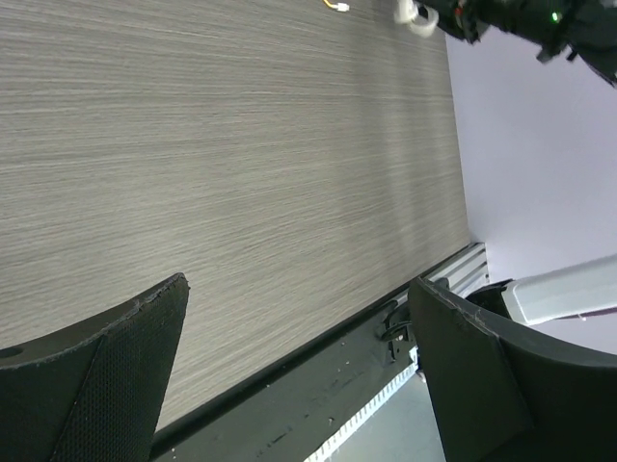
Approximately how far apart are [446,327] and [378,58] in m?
0.540

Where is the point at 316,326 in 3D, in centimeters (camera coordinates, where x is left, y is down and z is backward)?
(-0.9, 11.1, -44.8)

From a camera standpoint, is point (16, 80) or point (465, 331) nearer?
point (465, 331)

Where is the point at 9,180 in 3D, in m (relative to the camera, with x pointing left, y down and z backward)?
(0.197, -0.035, -0.246)

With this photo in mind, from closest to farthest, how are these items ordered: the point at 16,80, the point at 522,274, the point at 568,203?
the point at 16,80 → the point at 568,203 → the point at 522,274

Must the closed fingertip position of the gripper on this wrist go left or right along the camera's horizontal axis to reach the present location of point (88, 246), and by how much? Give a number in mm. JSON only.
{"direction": "left", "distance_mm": 161}

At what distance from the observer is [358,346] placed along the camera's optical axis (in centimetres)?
50.1

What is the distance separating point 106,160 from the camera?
0.289 meters

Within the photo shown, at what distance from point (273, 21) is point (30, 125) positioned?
271mm

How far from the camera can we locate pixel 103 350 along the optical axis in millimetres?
82

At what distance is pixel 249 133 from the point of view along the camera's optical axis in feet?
1.271

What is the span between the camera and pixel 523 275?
795 millimetres

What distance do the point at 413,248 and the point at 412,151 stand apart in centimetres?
16.0

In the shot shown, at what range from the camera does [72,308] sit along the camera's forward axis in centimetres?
26.9

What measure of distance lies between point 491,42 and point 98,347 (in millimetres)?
845

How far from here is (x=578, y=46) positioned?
40.7cm

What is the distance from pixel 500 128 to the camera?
0.748 metres

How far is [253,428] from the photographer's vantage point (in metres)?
0.376

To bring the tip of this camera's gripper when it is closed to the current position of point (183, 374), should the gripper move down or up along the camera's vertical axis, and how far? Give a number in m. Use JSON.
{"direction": "down", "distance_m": 0.105}

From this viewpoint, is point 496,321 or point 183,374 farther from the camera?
point 183,374

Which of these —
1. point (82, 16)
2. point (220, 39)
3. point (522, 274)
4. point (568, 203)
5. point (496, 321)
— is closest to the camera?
point (496, 321)

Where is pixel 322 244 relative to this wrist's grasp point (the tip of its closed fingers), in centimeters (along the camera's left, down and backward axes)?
(-1.9, -0.4, -31.1)

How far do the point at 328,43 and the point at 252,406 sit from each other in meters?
0.435

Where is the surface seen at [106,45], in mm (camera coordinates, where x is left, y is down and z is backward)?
(158, -146, -291)

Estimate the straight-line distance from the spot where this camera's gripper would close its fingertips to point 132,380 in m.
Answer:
0.070

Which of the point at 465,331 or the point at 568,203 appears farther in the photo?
the point at 568,203

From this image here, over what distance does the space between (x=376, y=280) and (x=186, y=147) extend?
32.1cm
